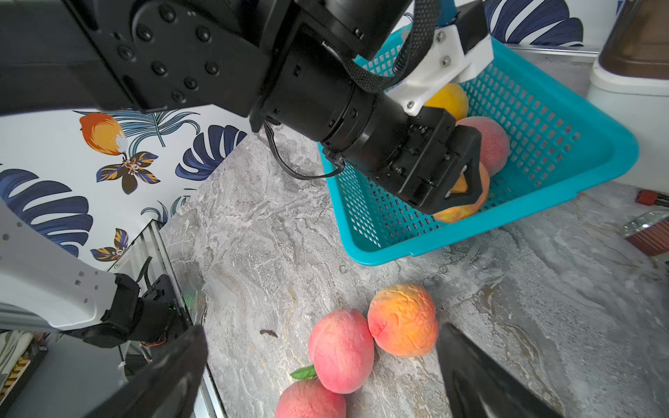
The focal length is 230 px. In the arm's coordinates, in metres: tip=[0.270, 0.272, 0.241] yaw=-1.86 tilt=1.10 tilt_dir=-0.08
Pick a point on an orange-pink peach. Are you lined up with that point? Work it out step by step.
Orange-pink peach: at (401, 321)
Spot straight below the gripper: (399, 363)
Offset right in the picture ≈ 0.016 m
Offset up in the picture ≈ 0.031 m
Picture right, in the arm's axes = (cos(yaw), sin(yaw)) = (cos(-1.86), sin(-1.86)) = (-0.285, -0.958)
Picture up, in the arm's axes = (-sin(yaw), cos(yaw)) = (0.958, -0.285)
Move = offset right * picture right + offset up * picture up = 0.016 * (-0.285, -0.958) + 0.031 * (0.958, -0.285) = (0.025, -0.024) m
Goal = tip + move = (0.270, 0.272) + (0.025, -0.024) = (0.295, 0.248) m
Length of the move = sqrt(0.025^2 + (-0.024)^2) = 0.035 m
Lined up (within 0.02 m)? 0.035 >= 0.02, so no
